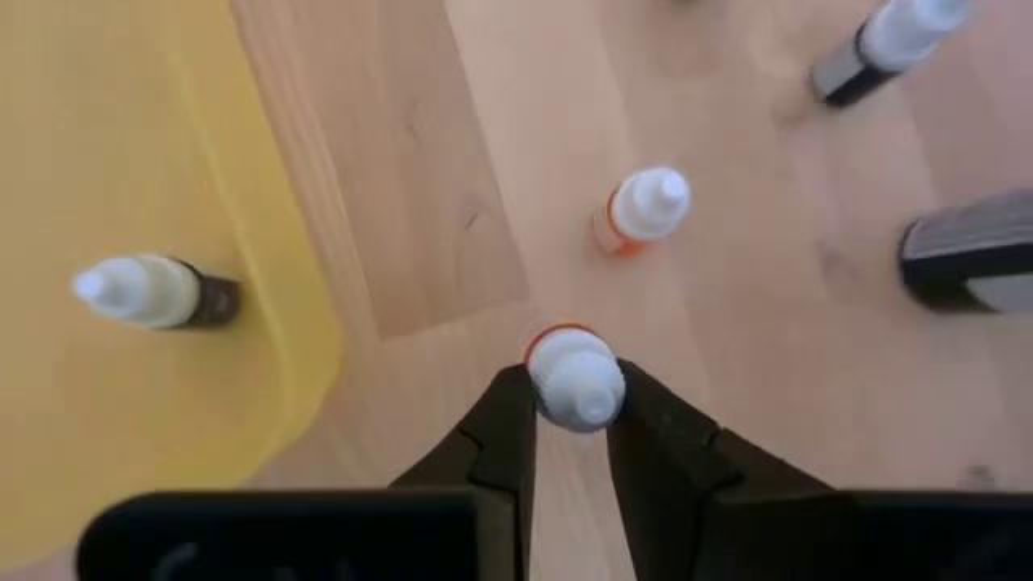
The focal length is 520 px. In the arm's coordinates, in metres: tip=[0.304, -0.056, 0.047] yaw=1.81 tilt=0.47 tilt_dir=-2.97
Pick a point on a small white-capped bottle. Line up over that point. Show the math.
Small white-capped bottle: pixel (648, 207)
Where the gripper would land: (569, 381)
Gap right in the picture ≈ 0.020 m
Gap up in the picture ≈ 0.039 m
Picture right, in the arm's axes = (cos(yaw), sin(yaw)) = (cos(1.81), sin(1.81)) = (-0.237, 0.972)
Picture up, in the arm's axes = (-sin(yaw), cos(yaw)) = (-0.972, -0.237)
Move = gap right × picture right + gap up × picture up = 0.020 × (-0.237, 0.972) + 0.039 × (-0.972, -0.237) = (-0.043, 0.010) m
Goal = tip + move = (0.304, -0.056) + (-0.043, 0.010) = (0.261, -0.046) m
Length of the move = √((-0.043)² + 0.010²) = 0.044 m
Lined up already (within 0.02 m)? 0.044 ≥ 0.02, so no
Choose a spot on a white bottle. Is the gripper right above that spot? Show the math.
White bottle: pixel (572, 362)
Where the gripper would land: (569, 381)
Gap right in the picture ≈ -0.002 m
Gap up in the picture ≈ 0.005 m
Picture right, in the arm's axes = (cos(yaw), sin(yaw)) = (cos(1.81), sin(1.81)) = (-0.237, 0.972)
Picture up, in the arm's axes = (-sin(yaw), cos(yaw)) = (-0.972, -0.237)
Move = gap right × picture right + gap up × picture up = -0.002 × (-0.237, 0.972) + 0.005 × (-0.972, -0.237) = (-0.004, -0.003) m
Goal = tip + move = (0.304, -0.056) + (-0.004, -0.003) = (0.300, -0.059) m
Length of the move = √((-0.004)² + (-0.003)²) = 0.005 m
Lined up (within 0.02 m)? 0.005 < 0.02, so yes
